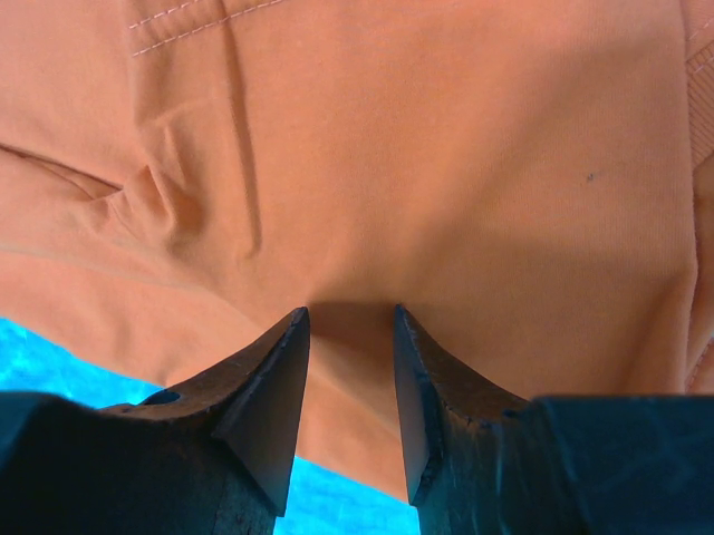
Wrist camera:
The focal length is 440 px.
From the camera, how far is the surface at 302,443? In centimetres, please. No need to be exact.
approx. 19 cm
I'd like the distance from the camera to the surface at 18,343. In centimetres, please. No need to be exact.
approx. 23 cm
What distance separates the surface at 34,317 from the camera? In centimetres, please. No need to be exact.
approx. 21 cm
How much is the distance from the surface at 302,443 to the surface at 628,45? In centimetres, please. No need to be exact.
approx. 18 cm
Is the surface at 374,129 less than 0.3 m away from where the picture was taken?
yes
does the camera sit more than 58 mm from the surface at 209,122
yes
